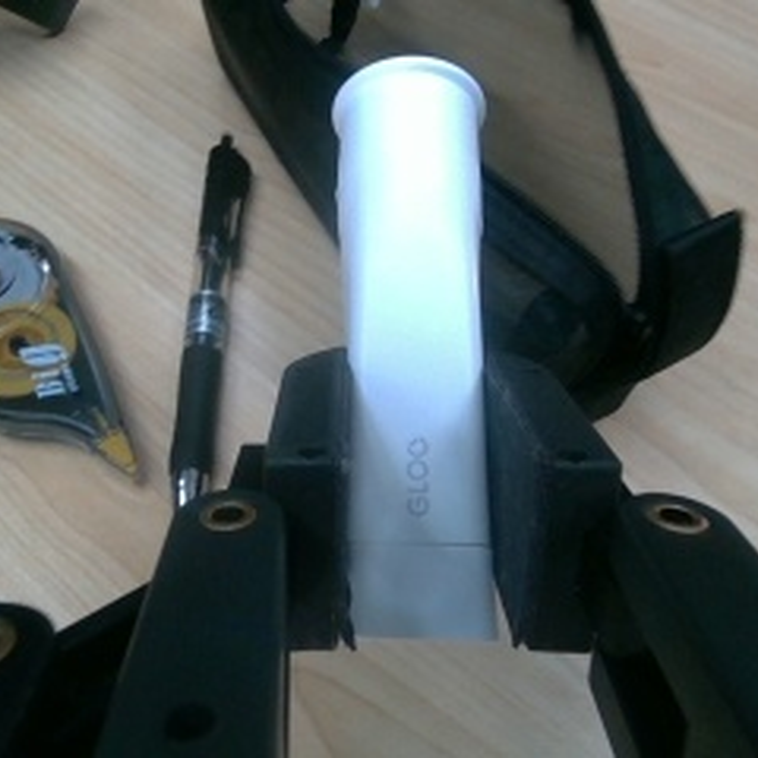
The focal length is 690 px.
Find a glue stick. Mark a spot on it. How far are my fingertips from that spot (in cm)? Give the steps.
Where the fingertips would meet: pixel (397, 418), depth ≈ 11.2 cm
Glue stick: pixel (415, 330), depth ≈ 10.3 cm
Forward = object depth - fingertip depth = 10.3 - 11.2 = -0.9 cm
Right of the fingertips ≈ 0.2 cm
Down from the fingertips ≈ -1.4 cm
Distance = √(forward² + right² + down²) = √((-0.9)² + 0.2² + (-1.4)²) = 1.7 cm
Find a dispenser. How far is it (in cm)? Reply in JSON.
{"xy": [7, 339], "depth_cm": 19.1}
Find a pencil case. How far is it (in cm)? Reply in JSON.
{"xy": [623, 270], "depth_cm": 15.5}
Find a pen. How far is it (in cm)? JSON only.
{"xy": [206, 323], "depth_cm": 19.9}
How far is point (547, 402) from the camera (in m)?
0.09
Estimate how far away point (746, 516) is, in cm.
18.9
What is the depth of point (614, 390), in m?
0.17
